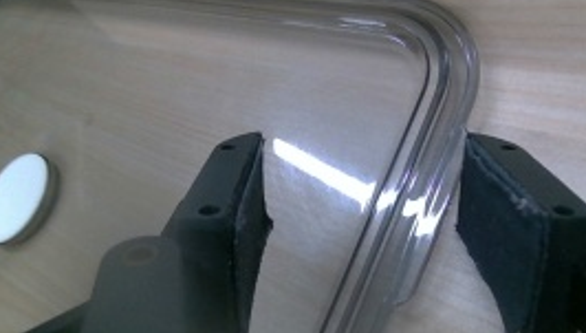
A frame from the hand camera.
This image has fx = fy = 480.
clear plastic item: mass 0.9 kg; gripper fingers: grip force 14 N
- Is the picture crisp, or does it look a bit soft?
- It looks a bit soft and grainy, without much fine detail.
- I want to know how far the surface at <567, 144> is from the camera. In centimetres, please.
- 10.4 centimeters
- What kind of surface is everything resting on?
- It looks like a pale surface with a wood grain.
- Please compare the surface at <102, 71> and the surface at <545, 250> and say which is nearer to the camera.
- the surface at <545, 250>
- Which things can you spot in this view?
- Black gripper fingers, a clear plastic container or lid, and a round white-topped object
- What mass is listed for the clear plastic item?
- The clear plastic item's mass is listed as 0.9 kg.
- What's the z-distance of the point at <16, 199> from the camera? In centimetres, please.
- 18.5 centimeters
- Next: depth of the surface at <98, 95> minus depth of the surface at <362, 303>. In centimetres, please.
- 8.3 centimeters
